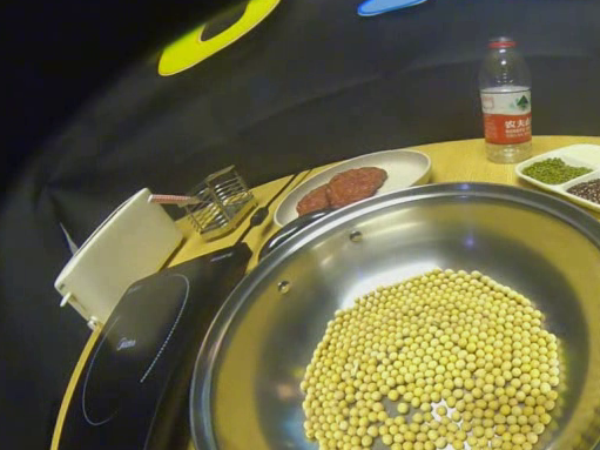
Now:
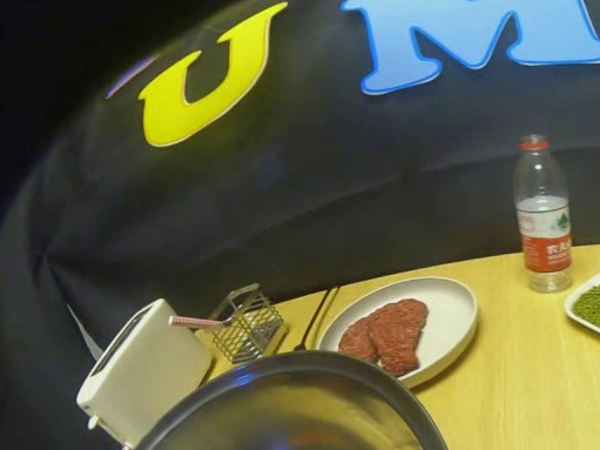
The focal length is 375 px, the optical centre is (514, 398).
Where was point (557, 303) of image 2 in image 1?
[510, 169]
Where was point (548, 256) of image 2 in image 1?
[506, 130]
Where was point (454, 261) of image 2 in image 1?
[419, 144]
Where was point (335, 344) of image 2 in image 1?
[293, 205]
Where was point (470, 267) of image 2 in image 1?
[433, 147]
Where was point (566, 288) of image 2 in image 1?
[522, 160]
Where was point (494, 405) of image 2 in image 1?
hidden
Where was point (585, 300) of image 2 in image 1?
[537, 166]
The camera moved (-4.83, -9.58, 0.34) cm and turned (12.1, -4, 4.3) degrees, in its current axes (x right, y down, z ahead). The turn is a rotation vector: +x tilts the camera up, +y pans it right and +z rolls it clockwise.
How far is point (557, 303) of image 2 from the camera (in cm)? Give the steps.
In image 1: (510, 169)
Lens distortion: too large to triangulate
Estimated depth ≈ 45.5 cm
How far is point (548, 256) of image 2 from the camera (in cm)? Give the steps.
In image 1: (506, 130)
Lens distortion: too large to triangulate
Estimated depth ≈ 42.4 cm
